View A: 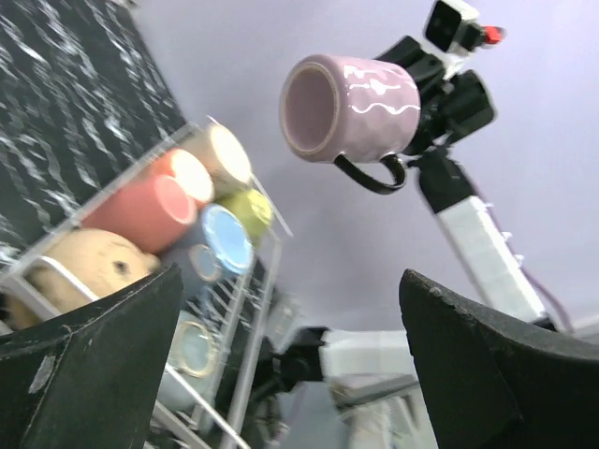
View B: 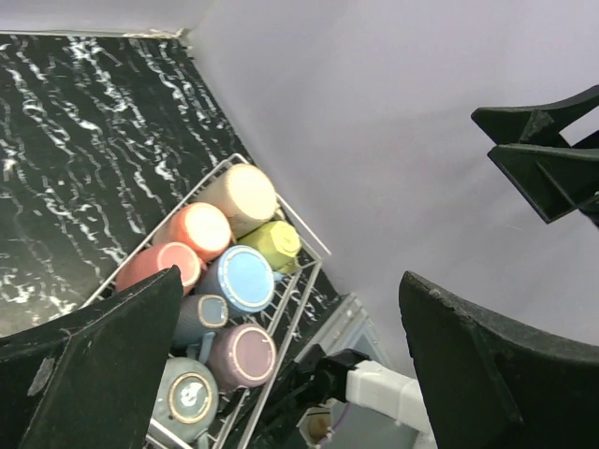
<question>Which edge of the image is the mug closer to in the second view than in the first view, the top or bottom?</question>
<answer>bottom</answer>
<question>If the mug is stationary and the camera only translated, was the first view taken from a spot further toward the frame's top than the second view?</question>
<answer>no</answer>
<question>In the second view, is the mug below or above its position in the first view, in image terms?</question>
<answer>below</answer>
